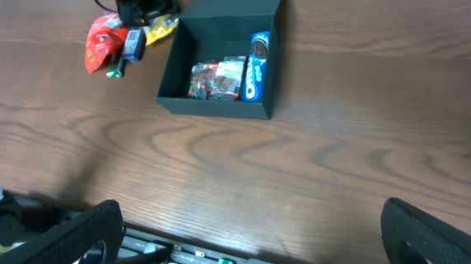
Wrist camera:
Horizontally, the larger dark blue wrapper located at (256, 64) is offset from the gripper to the right.
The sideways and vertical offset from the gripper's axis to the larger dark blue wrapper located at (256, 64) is 0.013 m right and 0.037 m down.
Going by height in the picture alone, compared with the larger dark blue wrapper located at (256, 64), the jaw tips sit lower.
